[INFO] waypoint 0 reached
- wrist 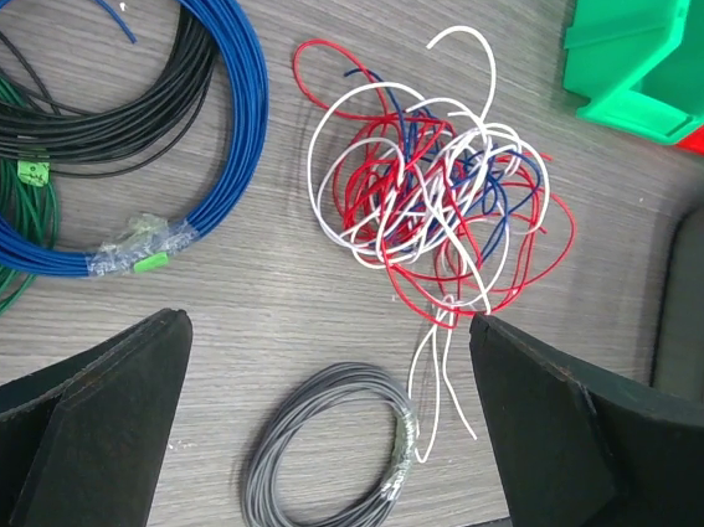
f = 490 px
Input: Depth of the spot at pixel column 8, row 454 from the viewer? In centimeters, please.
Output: 6.5
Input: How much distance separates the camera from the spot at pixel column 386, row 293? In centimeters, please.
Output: 30.5
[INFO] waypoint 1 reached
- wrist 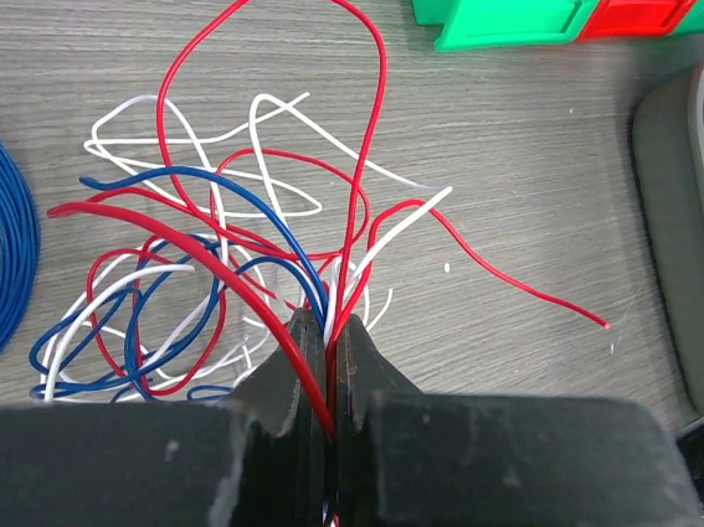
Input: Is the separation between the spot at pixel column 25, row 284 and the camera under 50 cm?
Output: yep
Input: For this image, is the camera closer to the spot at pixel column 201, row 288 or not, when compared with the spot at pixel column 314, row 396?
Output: nope
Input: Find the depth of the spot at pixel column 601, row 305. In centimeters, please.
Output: 39.3
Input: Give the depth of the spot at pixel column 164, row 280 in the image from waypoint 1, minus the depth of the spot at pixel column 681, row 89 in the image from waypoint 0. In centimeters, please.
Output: -15.1
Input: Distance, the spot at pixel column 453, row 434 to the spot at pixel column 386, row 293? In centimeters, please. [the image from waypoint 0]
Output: 13.1
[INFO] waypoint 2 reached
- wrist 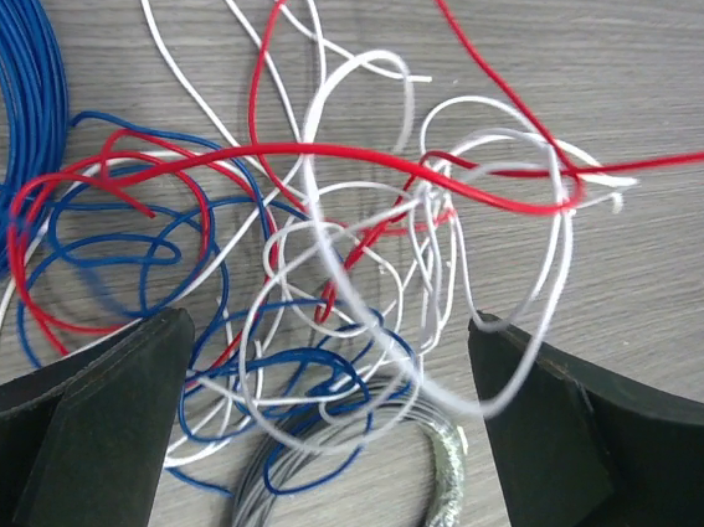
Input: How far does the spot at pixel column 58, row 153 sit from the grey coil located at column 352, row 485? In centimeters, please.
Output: 17.4
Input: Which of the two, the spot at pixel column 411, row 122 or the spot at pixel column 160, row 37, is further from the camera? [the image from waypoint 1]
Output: spot at pixel column 411, row 122
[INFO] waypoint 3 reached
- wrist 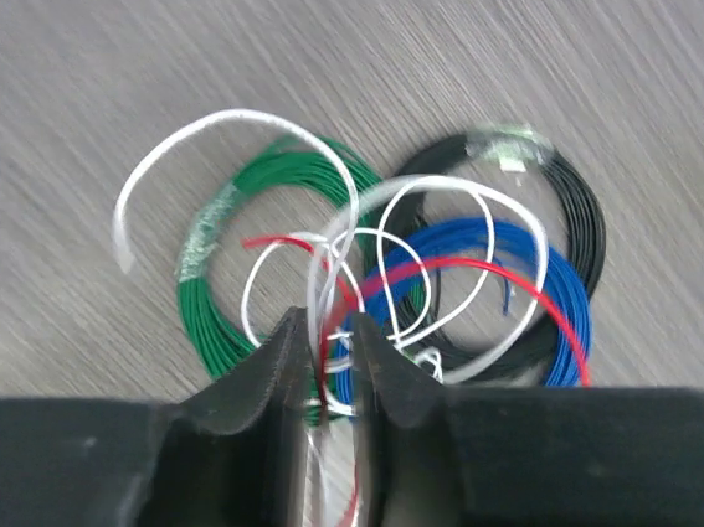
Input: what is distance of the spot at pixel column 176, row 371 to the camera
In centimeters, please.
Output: 24.6
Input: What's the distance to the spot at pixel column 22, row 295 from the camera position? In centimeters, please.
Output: 23.0
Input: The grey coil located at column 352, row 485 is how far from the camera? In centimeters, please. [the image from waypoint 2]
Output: 21.5
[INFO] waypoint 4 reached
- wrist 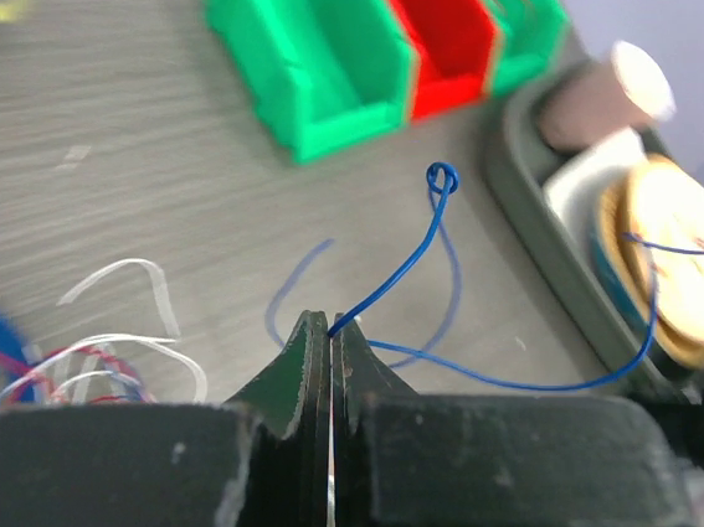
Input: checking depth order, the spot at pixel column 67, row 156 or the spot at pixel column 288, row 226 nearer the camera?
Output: spot at pixel column 67, row 156
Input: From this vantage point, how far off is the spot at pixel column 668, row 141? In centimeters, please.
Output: 68.8
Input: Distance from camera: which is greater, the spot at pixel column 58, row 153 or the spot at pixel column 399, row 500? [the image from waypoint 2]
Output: spot at pixel column 399, row 500
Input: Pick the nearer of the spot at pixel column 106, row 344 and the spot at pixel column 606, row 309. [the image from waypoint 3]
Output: spot at pixel column 106, row 344
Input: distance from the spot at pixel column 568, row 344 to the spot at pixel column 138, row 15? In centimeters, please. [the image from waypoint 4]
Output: 50.6
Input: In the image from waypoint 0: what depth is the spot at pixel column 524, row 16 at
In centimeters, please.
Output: 32.9
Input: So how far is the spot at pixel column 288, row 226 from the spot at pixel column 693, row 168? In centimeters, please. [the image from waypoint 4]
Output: 59.9
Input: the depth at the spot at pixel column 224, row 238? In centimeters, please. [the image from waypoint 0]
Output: 24.5
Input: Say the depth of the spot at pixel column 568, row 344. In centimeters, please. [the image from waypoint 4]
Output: 51.5
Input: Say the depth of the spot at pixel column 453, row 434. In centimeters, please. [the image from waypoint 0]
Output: 35.8
